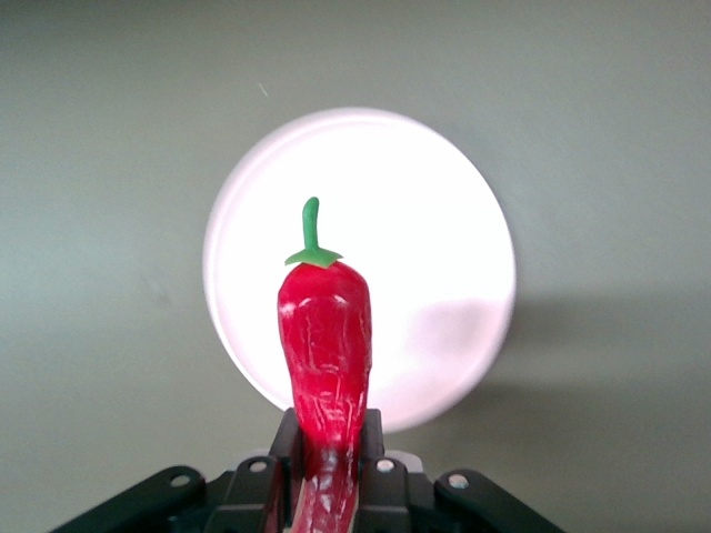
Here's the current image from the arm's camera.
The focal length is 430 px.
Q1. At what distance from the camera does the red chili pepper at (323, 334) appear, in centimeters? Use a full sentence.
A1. The distance from the camera to the red chili pepper at (323, 334) is 13.1 cm.

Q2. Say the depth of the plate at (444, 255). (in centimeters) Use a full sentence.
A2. In this image, the depth of the plate at (444, 255) is roughly 26.1 cm.

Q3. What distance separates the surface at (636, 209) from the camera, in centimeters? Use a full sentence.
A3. The surface at (636, 209) appears at a camera distance of 24.2 cm.

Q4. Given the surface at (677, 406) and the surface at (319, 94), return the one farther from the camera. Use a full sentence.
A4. Between the surface at (677, 406) and the surface at (319, 94), the more distant from the lens is the surface at (319, 94).

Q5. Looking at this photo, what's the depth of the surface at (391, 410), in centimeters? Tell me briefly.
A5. The surface at (391, 410) sits 27.0 cm from the camera.

